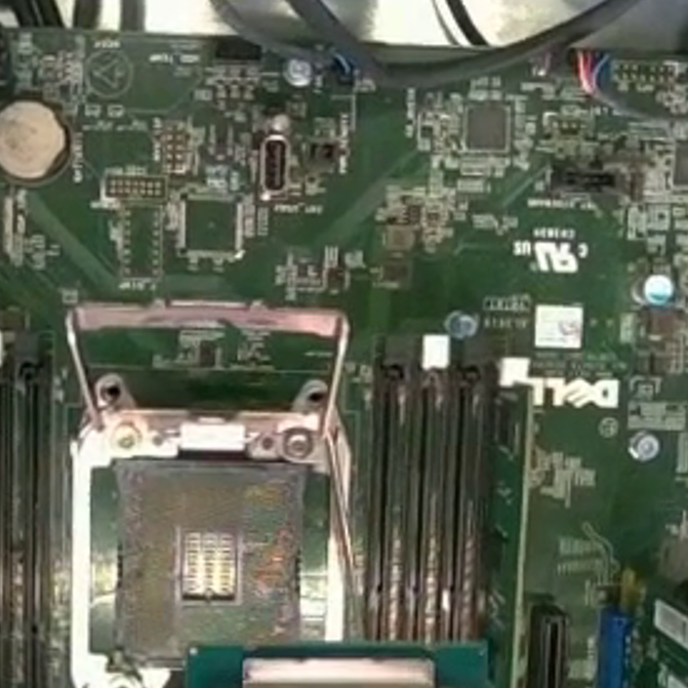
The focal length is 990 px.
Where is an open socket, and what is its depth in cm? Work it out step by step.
Pixel: (211, 559)
Opposite edges: (72, 522), (345, 520)
Span in the image = sqrt((345 - 72)^2 + (522 - 520)^2) = 273 px
Physical span ≈ 7.6 cm
Depth = focal length * physical span / span in the image = 990 * 7.6 / 273 = 27.6 cm
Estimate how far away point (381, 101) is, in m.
0.270
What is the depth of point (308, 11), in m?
0.223
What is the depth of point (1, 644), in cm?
27.5
